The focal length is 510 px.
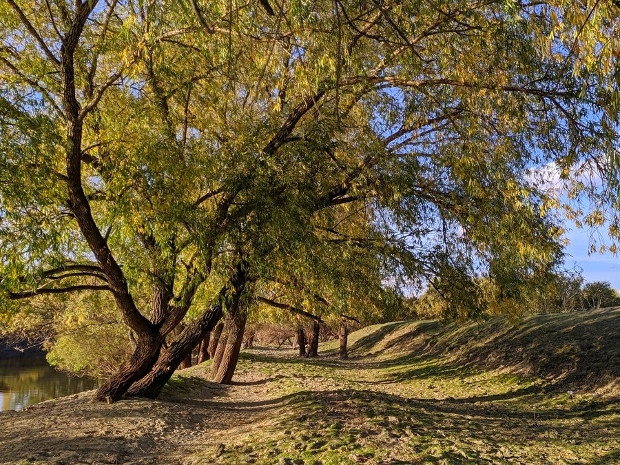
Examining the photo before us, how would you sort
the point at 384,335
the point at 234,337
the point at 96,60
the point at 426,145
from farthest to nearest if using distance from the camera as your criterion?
the point at 384,335
the point at 234,337
the point at 426,145
the point at 96,60

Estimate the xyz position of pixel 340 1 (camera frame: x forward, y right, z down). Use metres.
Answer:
(3.72, 0.22, -1.67)

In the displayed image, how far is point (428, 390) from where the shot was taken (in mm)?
12863

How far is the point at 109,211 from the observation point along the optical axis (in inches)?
256

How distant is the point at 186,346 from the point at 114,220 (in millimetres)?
3213

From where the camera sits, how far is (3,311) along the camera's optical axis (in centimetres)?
724

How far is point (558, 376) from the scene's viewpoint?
1136 centimetres

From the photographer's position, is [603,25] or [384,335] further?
[384,335]

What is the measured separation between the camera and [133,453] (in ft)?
19.2

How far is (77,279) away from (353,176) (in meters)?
5.36

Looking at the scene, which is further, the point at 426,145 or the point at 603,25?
the point at 426,145

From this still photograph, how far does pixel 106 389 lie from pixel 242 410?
236 cm

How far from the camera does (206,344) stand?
21.4 m

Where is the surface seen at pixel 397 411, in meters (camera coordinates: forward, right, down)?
(7.58, 1.29, 2.63)

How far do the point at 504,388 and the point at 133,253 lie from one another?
8955mm

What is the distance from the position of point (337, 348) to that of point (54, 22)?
27141 millimetres

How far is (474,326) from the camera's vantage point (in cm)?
1959

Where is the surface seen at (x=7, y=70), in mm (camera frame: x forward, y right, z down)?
(7236, -4289, -2298)

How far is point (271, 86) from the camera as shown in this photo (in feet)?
28.5

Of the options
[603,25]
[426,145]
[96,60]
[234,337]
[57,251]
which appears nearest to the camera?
[603,25]

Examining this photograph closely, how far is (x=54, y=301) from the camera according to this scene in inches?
566

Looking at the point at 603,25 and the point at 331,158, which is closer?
the point at 603,25

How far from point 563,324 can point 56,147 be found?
14.2 m
